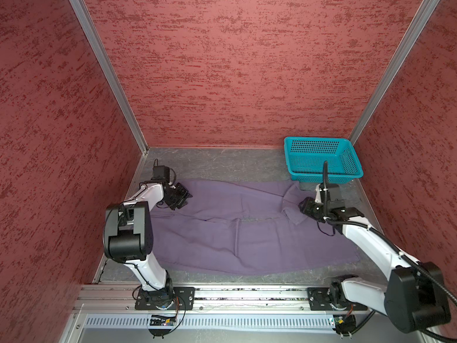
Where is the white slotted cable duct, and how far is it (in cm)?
(89, 321), 71.5 cm
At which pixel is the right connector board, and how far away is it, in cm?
(346, 324), 71.6 cm
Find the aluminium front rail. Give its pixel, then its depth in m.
(92, 298), 0.764 m
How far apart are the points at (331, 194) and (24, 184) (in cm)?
87.2
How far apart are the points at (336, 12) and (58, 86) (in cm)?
96.8
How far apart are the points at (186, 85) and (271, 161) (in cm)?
58.2
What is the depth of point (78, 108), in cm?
75.4
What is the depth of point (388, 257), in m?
0.464
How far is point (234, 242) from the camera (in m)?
0.868
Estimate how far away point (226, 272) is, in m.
0.813
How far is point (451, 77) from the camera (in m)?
0.672
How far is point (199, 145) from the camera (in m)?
1.263
